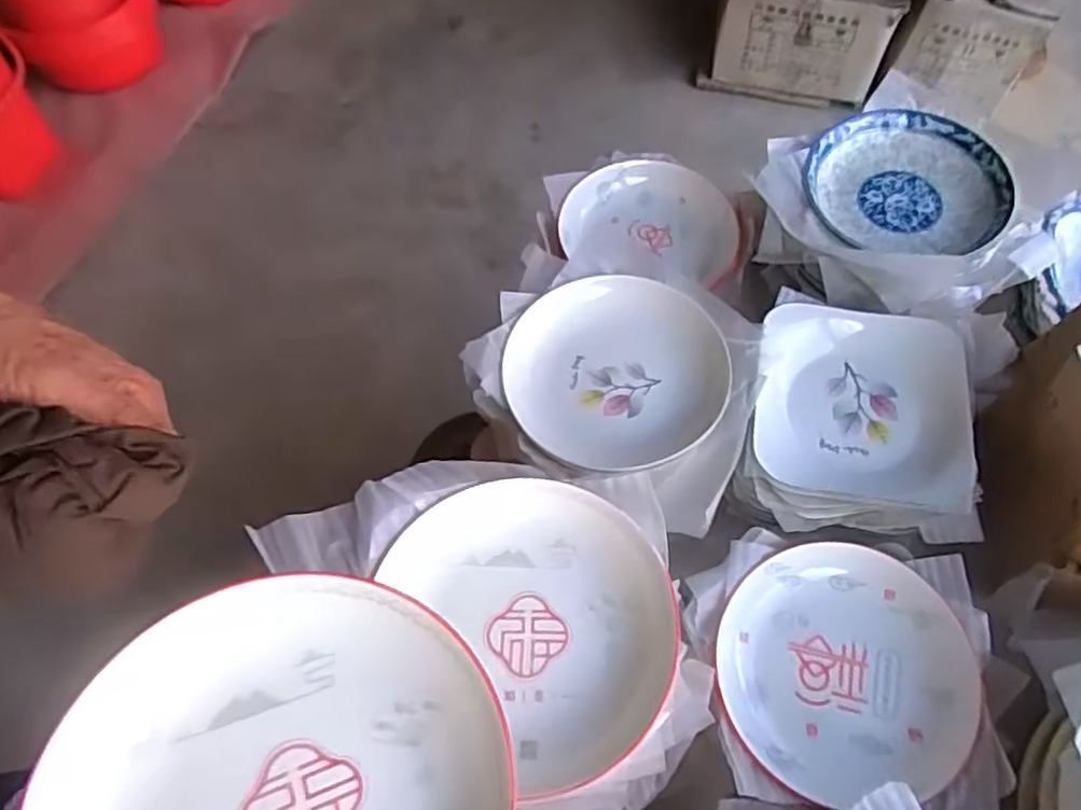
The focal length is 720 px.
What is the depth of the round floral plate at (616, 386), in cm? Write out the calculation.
Edge pixels: (501, 374), (732, 374)
Actual size ≈ 20.7 cm
Size in the image = 732 - 501 = 231 px
Depth = focal length × actual size / size in the image = 720 × 20.7 / 231 = 64.5 cm
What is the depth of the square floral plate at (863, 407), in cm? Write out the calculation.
Edge pixels: (754, 407), (972, 407)
Actual size ≈ 19.0 cm
Size in the image = 972 - 754 = 218 px
Depth = focal length × actual size / size in the image = 720 × 19.0 / 218 = 62.8 cm
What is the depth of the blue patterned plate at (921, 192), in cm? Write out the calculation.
Edge pixels: (800, 182), (1013, 182)
Actual size ≈ 22.1 cm
Size in the image = 1013 - 800 = 213 px
Depth = focal length × actual size / size in the image = 720 × 22.1 / 213 = 74.7 cm
